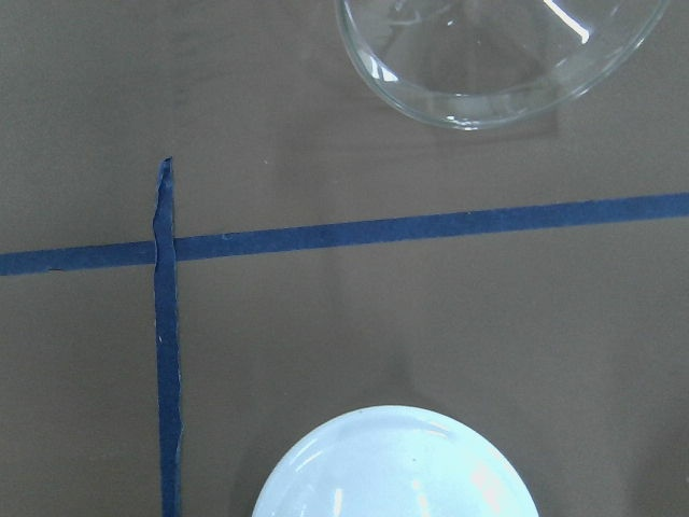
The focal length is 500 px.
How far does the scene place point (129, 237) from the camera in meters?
0.213

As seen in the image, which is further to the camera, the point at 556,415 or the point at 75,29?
the point at 75,29

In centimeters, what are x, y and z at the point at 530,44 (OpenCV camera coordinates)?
(8.1, -9.4, 21.7)

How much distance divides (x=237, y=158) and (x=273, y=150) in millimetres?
16

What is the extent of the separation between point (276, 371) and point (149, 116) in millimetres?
124

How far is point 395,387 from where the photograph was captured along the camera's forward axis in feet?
0.663

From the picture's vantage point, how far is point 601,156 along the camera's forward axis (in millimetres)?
210

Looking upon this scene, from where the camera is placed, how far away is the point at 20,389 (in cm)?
20.8

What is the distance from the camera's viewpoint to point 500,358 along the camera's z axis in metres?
0.202

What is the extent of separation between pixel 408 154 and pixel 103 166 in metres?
0.132

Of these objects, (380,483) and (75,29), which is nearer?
(380,483)

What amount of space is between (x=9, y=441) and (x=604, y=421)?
0.796 feet

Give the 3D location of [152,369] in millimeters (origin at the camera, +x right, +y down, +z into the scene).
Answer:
(-79, 45, 207)

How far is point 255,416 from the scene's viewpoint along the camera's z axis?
0.665 feet

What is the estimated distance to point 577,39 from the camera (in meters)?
0.216

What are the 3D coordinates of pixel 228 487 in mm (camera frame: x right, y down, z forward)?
(-46, 91, 200)

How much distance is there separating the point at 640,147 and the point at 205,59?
19.1 cm

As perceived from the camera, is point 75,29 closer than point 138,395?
No

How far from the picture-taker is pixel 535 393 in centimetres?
20.0

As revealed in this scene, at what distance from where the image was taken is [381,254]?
20.8cm

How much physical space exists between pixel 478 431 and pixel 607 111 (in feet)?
0.474
